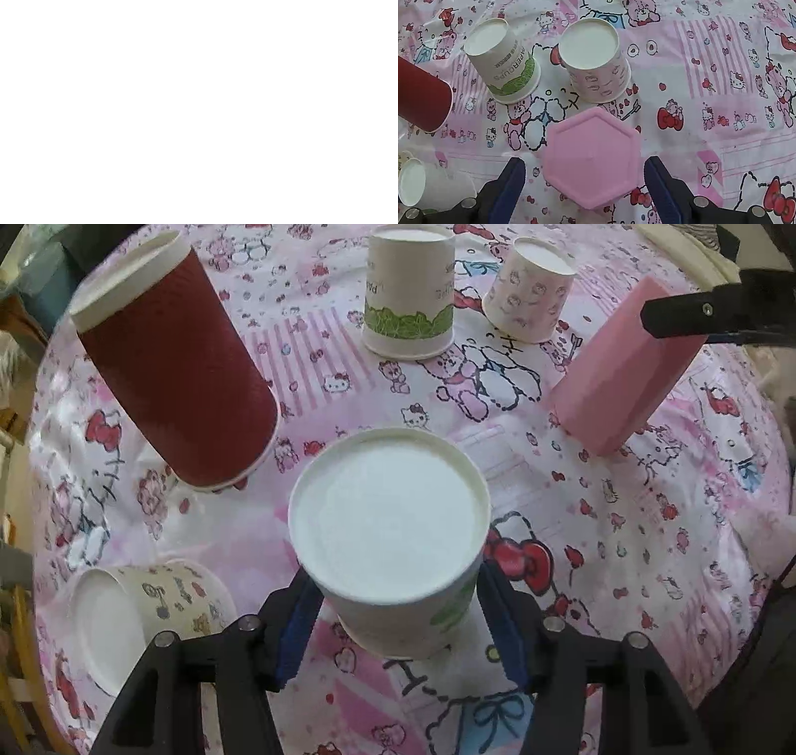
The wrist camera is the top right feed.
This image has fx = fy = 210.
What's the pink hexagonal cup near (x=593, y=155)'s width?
approx. 4.9 centimetres
